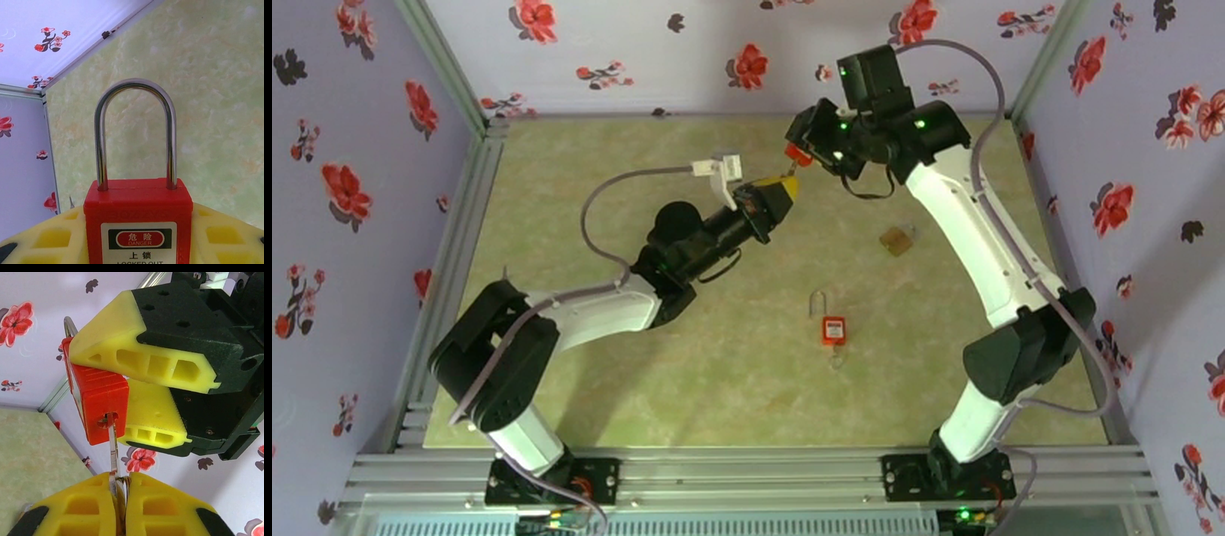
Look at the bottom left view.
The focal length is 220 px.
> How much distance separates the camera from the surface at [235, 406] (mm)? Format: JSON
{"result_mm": 108}
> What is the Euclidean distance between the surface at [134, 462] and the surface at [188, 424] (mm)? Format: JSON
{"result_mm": 571}
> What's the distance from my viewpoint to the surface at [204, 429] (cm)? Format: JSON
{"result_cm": 12.2}
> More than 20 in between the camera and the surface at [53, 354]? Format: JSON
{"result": true}
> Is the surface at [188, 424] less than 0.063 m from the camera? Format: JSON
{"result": false}
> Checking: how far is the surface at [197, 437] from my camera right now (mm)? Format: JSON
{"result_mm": 118}
